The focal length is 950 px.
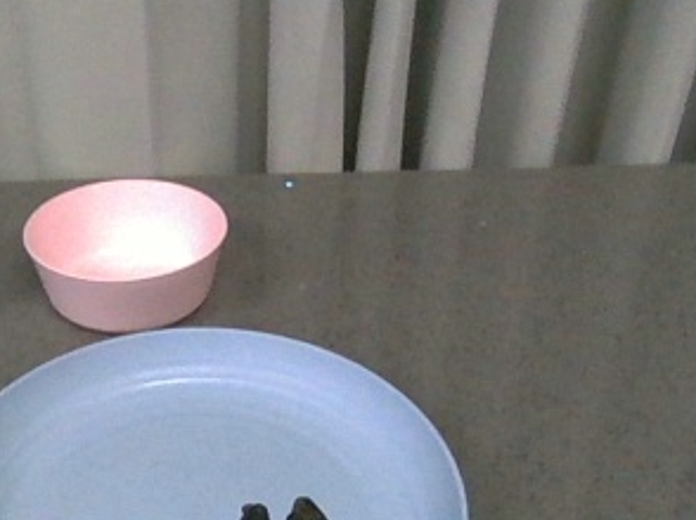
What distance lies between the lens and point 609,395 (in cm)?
50.9

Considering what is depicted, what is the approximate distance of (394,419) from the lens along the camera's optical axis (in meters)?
0.439

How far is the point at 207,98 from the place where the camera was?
690 millimetres

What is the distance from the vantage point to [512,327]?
1.828 ft

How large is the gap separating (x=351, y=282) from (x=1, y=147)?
0.993 feet

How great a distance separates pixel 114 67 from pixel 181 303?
8.23 inches

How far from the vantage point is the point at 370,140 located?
2.356ft

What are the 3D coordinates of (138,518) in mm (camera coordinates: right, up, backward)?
(-90, -112, -395)

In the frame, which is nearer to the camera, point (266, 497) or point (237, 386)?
point (266, 497)

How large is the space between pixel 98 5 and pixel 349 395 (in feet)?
1.084

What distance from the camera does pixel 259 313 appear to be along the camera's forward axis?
0.552 metres

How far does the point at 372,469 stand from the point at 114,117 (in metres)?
0.357

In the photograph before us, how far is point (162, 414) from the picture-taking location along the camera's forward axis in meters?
0.452

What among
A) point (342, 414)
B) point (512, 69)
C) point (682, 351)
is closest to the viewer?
point (342, 414)

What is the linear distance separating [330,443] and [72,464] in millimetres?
121

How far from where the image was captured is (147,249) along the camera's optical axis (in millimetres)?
592

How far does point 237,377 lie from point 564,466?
16.2 centimetres

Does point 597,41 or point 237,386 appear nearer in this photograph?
point 237,386

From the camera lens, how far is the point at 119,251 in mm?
588

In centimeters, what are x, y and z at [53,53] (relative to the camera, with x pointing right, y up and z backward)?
(-20.4, 14.4, -63.9)

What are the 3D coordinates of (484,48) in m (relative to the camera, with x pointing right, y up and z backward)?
(0.091, 0.146, -0.682)

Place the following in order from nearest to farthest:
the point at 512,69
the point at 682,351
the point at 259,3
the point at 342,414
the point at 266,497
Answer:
the point at 266,497 < the point at 342,414 < the point at 682,351 < the point at 259,3 < the point at 512,69

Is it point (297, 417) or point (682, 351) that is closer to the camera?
point (297, 417)
